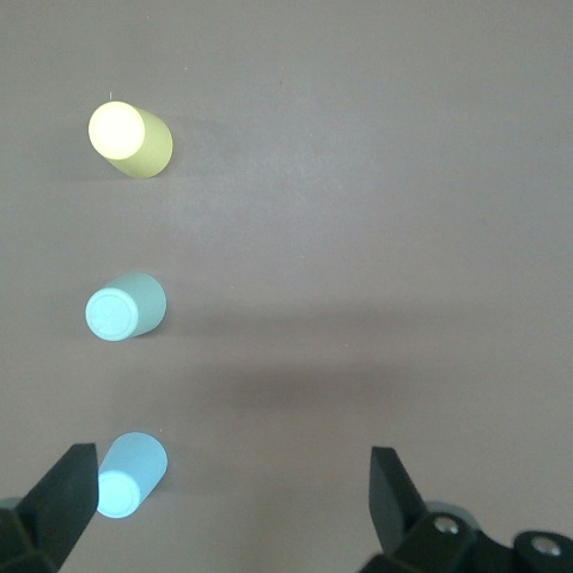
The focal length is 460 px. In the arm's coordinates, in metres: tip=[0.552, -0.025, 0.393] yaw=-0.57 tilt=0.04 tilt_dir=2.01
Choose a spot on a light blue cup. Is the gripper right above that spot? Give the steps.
Light blue cup: pixel (127, 308)
Spot straight below the gripper: (269, 307)
Gap right in the picture ~ -0.145 m
Gap up in the picture ~ 0.011 m
Picture right, in the arm's axes = (cos(yaw), sin(yaw)) = (cos(-0.57), sin(-0.57)) = (0.842, -0.540)
Picture up, in the arm's axes = (-sin(yaw), cos(yaw)) = (0.540, 0.842)
Move = gap right * picture right + gap up * picture up = -0.145 * (0.842, -0.540) + 0.011 * (0.540, 0.842) = (-0.116, 0.088) m
Target = tip + move = (0.552, -0.025) + (-0.116, 0.088) = (0.436, 0.063) m
Length of the move = sqrt((-0.116)**2 + 0.088**2) = 0.146 m
Lined up (within 0.02 m)? 0.146 >= 0.02, so no
